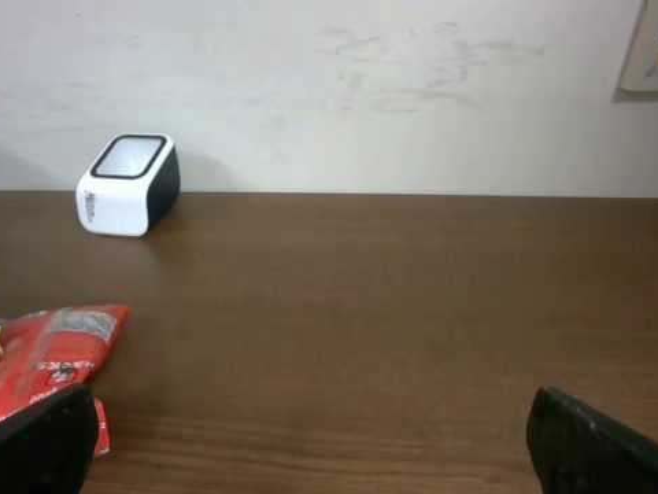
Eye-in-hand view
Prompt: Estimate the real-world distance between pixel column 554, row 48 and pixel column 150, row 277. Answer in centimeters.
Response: 52.2cm

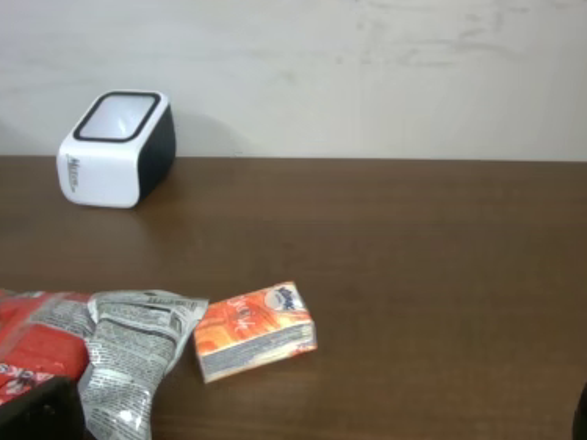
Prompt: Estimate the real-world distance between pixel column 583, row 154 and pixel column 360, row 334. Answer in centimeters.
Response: 40.6cm

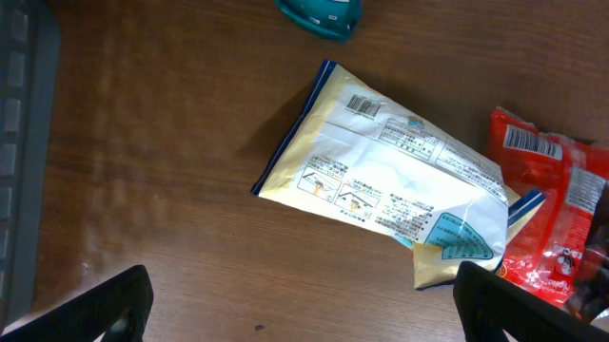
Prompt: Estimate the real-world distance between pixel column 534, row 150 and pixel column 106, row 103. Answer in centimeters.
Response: 38.2cm

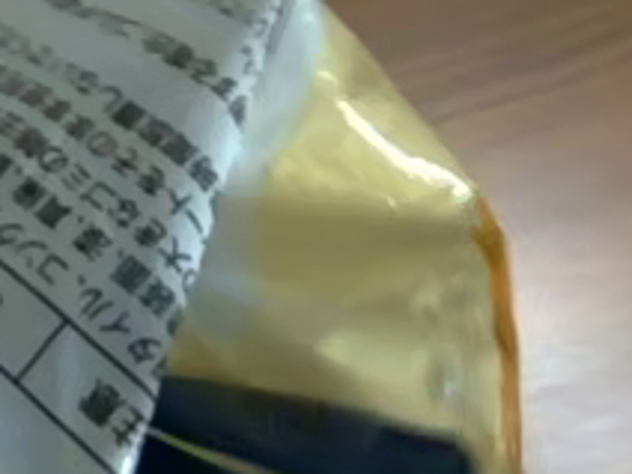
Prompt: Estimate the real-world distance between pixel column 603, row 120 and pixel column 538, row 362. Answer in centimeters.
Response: 10.4cm

